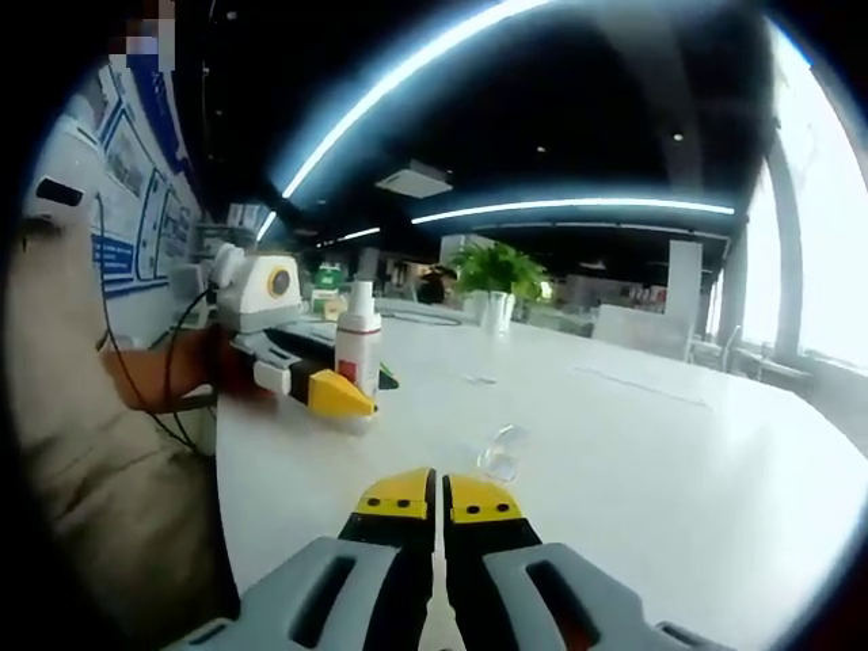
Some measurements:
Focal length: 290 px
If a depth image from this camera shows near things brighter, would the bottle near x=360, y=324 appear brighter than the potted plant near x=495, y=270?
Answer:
yes
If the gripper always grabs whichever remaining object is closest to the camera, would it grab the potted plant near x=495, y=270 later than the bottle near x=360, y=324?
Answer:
yes
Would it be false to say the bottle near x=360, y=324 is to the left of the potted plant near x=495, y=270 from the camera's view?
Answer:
no
